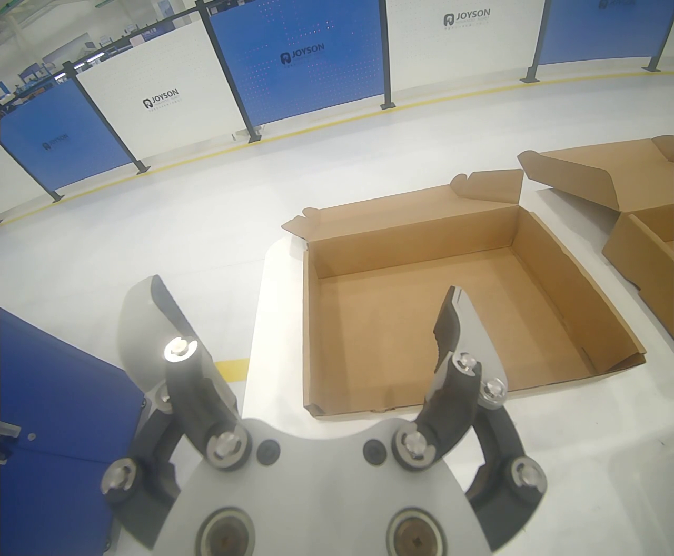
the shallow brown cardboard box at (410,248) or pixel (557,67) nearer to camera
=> the shallow brown cardboard box at (410,248)
